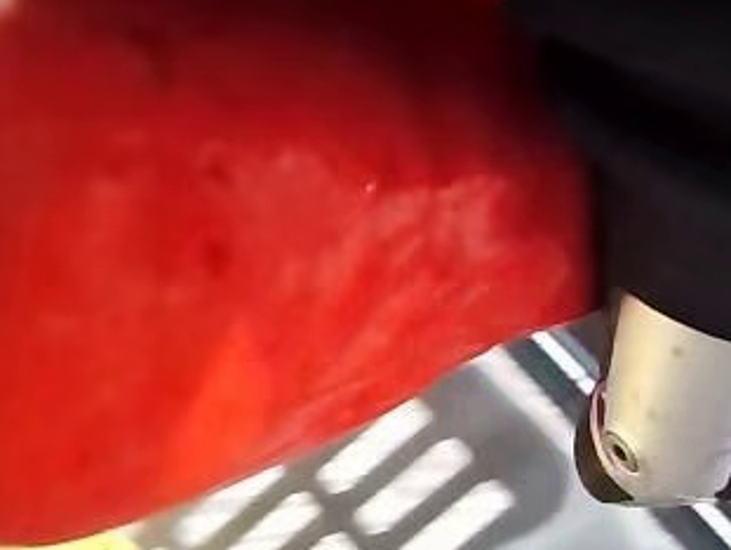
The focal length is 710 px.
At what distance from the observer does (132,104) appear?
0.055 m

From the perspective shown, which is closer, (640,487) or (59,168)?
(59,168)

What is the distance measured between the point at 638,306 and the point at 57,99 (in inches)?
2.37

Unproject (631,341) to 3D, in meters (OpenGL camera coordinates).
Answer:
(0.031, -0.008, -0.082)

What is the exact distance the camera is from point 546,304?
81 mm

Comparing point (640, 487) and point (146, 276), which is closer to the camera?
point (146, 276)

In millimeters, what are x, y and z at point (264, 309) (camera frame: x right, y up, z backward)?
(-9, -3, -62)

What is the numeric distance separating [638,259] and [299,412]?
38mm

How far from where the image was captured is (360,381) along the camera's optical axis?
0.238 ft

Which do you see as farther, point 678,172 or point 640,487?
point 640,487

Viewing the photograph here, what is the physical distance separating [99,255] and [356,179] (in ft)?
0.072

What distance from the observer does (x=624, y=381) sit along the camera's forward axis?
88 mm

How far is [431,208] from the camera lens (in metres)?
0.066

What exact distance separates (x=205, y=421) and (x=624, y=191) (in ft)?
0.149

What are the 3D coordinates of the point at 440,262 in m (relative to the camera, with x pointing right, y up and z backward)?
(0.007, 0.001, -0.070)

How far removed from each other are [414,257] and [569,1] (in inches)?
1.01

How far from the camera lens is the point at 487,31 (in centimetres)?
7.3

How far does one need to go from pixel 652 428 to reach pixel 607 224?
29 mm

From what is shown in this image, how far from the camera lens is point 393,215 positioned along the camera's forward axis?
0.064 meters

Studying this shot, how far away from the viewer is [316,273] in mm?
63

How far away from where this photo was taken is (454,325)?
76mm
